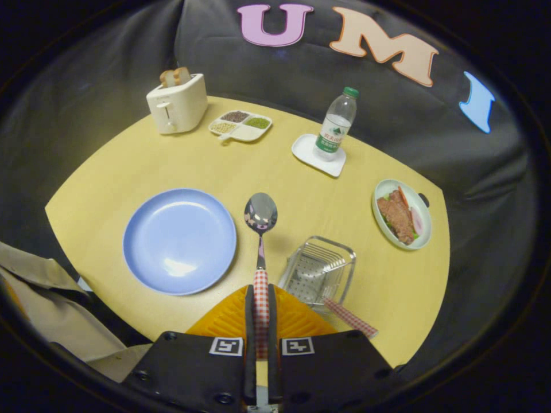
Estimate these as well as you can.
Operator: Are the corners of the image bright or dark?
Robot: The corners are dark, with a black border around the round fisheye view.
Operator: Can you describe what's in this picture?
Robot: A gripper holds a spoon with a checked handle over a yellow table set with a blue plate, a toaster, a bottle, a metal basket and some dishes of food.
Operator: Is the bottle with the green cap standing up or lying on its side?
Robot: The bottle is standing upright.
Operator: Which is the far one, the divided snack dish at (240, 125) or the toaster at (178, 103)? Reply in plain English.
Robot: That would be the divided snack dish.
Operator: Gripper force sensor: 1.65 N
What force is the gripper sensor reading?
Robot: The gripper force sensor reads 1.65 N.
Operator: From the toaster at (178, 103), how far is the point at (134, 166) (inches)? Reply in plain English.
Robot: That's roughly 8.6 in.
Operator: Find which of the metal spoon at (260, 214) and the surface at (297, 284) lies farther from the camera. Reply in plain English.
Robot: The surface at (297, 284).
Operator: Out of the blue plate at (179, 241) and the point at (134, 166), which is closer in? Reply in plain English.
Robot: The nearer one is the blue plate.
